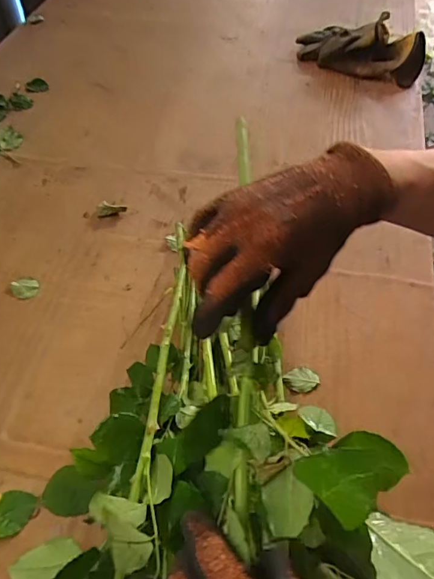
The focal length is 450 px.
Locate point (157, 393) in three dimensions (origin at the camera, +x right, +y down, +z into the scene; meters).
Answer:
(-0.053, 0.092, 0.403)

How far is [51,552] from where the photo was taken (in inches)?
14.19

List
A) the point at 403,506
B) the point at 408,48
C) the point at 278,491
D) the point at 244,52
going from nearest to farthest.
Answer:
the point at 278,491 → the point at 403,506 → the point at 408,48 → the point at 244,52

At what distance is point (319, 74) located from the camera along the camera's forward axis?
87.5cm

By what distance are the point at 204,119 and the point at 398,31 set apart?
1.828 feet

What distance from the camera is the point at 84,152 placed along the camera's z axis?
0.781m

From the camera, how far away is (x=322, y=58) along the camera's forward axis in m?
0.863

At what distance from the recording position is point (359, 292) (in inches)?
22.70

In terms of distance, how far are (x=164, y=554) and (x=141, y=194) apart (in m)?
0.524

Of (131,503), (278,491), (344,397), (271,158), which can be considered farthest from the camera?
(271,158)

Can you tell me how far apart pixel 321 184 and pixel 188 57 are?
29.67 inches

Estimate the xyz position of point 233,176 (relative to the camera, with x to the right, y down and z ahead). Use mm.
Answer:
(25, -177, 703)

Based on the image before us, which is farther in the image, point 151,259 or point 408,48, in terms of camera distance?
point 408,48

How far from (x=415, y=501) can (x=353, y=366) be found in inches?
5.65

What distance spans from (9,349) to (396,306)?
0.481 metres

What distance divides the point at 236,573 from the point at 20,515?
0.301 metres

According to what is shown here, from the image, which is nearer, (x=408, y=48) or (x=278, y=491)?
(x=278, y=491)

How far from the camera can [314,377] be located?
0.506m

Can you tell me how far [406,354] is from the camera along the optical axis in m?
0.524

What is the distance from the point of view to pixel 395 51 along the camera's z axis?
2.753 feet

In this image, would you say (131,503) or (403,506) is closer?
(131,503)

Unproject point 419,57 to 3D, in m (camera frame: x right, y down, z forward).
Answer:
(0.354, -0.407, 0.791)

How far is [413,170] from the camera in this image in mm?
305
